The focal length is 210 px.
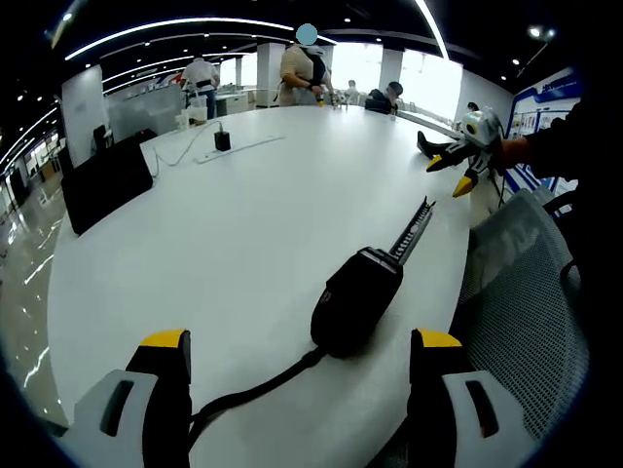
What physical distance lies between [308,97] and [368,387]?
1817 mm

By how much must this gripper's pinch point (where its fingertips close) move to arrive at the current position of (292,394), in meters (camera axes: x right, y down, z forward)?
(-0.017, 0.071, 0.022)

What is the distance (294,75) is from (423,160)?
1313 millimetres

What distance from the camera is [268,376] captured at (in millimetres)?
147

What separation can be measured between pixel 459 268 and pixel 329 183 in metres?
0.284

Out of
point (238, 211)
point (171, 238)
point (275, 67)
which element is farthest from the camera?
point (275, 67)

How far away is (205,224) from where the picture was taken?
282mm

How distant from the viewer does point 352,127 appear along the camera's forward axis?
84.5 centimetres

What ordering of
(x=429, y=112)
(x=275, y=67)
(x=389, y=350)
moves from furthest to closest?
1. (x=275, y=67)
2. (x=429, y=112)
3. (x=389, y=350)

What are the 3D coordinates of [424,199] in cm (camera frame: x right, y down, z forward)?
(23.3, -7.9, 36.2)

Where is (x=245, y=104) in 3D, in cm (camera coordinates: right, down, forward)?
(-126.3, -271.6, 343.1)

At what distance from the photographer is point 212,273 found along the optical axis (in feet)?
0.727

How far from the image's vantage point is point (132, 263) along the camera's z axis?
0.697 ft

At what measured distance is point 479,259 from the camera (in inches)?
10.78

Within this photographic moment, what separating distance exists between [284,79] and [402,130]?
3.336ft

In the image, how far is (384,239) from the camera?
288 mm

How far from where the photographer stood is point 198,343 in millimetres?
159

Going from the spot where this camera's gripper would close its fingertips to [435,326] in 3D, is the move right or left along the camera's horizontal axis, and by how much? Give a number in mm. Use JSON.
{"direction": "right", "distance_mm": 142}

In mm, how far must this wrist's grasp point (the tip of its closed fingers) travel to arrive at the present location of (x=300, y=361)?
63

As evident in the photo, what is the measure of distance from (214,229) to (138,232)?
0.146 metres

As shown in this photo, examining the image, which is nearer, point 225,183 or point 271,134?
point 225,183

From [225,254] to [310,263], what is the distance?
10.6cm

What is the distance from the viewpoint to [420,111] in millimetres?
3874

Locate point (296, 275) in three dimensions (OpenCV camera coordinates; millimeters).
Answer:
(-13, 41, 232)

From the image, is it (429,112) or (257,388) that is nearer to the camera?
(257,388)

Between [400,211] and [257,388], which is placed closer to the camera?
[257,388]

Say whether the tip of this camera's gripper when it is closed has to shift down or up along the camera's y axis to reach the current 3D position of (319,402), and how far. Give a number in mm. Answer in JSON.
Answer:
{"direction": "down", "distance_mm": 78}
